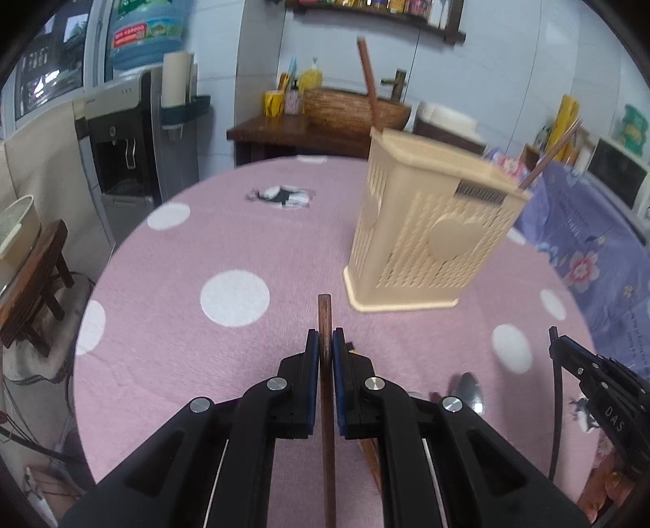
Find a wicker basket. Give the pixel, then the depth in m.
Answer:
(349, 110), 0.625 m

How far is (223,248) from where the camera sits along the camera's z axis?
28.1cm

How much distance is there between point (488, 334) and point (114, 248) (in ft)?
4.062

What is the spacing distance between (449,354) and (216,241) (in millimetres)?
295

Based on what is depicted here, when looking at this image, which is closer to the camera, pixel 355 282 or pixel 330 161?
pixel 355 282

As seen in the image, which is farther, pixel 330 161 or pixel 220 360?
pixel 330 161

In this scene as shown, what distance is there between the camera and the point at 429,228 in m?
0.174

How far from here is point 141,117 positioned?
0.443 meters

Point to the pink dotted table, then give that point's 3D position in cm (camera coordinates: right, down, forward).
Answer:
(228, 252), at (-11.5, -2.4, 27.7)

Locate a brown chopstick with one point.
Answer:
(324, 317)

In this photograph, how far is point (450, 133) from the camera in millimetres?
563

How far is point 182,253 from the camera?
10.43 inches

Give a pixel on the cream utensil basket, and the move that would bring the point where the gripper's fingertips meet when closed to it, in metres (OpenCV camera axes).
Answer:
(431,236), offset (0.081, -0.063, 0.048)

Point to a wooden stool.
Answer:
(45, 264)

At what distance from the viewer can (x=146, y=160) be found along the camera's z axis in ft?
1.793

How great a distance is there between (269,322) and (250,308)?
0.024 metres

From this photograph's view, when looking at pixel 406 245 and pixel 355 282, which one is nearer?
pixel 406 245

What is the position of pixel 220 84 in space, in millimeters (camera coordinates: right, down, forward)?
(-357, -637, 609)

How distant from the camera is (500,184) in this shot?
0.146 m

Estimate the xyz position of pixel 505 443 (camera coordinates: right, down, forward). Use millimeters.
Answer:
(49, 46, 42)

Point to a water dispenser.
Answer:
[122,138]

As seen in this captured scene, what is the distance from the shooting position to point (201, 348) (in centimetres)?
19.1

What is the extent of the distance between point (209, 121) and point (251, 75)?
0.768 ft
